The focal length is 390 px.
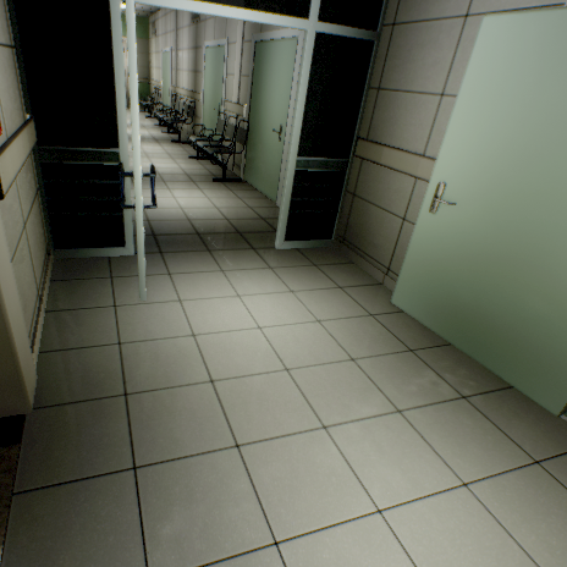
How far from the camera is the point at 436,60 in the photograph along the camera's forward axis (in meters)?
3.28

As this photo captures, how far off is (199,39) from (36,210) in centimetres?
823

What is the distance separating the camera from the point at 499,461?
6.90 feet

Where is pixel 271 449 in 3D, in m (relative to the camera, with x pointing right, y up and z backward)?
(-0.06, -0.84, -1.92)

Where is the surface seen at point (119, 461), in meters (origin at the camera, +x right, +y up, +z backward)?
(-0.77, -0.83, -1.70)

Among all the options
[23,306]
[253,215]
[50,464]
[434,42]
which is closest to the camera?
[50,464]

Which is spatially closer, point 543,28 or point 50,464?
point 50,464

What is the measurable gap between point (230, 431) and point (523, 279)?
78.6 inches

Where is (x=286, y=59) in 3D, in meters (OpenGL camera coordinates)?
(0.01, 2.96, -5.47)

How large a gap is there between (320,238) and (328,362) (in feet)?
7.27

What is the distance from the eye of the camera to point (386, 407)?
2336mm

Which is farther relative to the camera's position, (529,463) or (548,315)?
(548,315)

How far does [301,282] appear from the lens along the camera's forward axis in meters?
3.70

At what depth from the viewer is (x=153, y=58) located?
51.6ft

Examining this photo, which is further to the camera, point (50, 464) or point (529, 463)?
point (529, 463)

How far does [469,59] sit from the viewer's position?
275 centimetres

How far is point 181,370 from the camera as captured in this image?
2.34 meters

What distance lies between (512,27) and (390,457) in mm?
2533

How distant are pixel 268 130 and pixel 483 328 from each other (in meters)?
4.54

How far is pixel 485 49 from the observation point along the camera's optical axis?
2.66 m

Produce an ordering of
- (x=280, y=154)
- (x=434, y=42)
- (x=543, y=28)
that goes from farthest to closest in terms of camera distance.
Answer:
(x=280, y=154) → (x=434, y=42) → (x=543, y=28)

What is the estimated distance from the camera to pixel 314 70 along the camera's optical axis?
12.2 feet

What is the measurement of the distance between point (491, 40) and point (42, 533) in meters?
3.49
